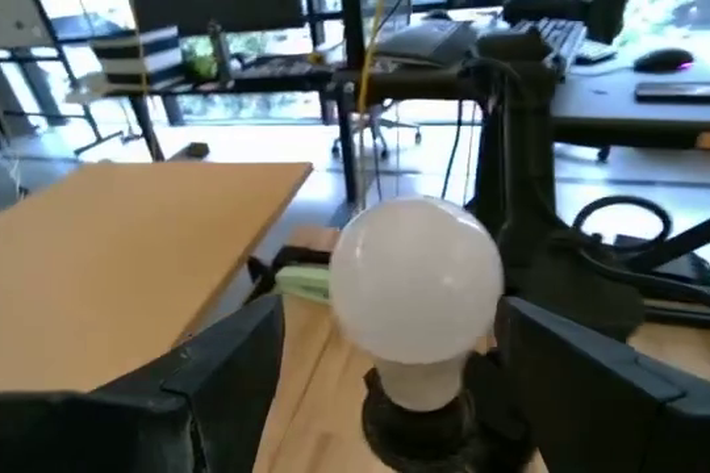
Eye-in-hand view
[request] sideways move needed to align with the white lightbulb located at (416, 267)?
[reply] right 0.014 metres
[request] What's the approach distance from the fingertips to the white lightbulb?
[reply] 0.031 metres
